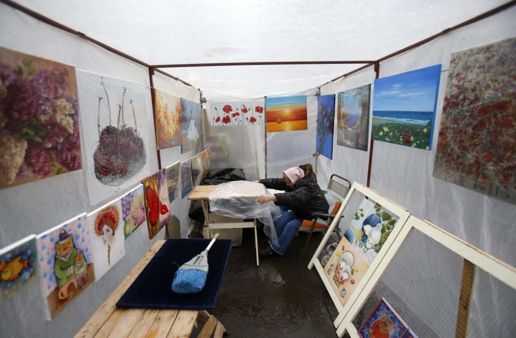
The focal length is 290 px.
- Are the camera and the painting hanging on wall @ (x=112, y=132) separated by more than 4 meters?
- no
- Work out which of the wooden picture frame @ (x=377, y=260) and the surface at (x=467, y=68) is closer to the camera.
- the surface at (x=467, y=68)
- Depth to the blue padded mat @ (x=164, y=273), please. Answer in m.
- 1.760 meters
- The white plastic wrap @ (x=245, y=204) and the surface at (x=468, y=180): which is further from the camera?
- the white plastic wrap @ (x=245, y=204)
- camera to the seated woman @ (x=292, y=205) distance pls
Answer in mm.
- 2876 millimeters
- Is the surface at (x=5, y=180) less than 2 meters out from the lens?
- yes
